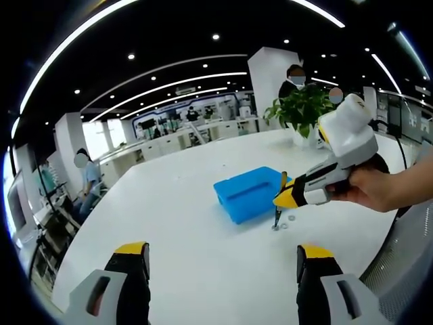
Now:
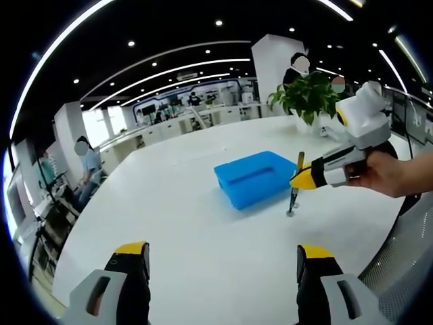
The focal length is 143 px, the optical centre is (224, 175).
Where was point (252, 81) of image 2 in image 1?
[249, 95]
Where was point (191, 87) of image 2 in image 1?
[189, 102]
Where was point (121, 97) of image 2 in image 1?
[121, 110]
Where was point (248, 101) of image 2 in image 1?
[246, 115]
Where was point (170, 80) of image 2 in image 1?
[168, 94]
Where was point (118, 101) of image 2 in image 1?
[117, 114]
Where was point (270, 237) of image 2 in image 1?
[268, 249]
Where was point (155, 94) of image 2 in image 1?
[154, 108]
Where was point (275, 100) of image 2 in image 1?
[271, 115]
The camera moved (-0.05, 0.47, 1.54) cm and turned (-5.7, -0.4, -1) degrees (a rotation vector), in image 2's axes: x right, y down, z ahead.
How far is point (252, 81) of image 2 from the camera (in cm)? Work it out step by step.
In image 1: (249, 95)
Lens distortion: too large to triangulate
Depth ~ 429.5 cm
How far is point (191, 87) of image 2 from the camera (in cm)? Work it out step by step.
In image 1: (189, 102)
Lens distortion: too large to triangulate
Depth ~ 439.3 cm
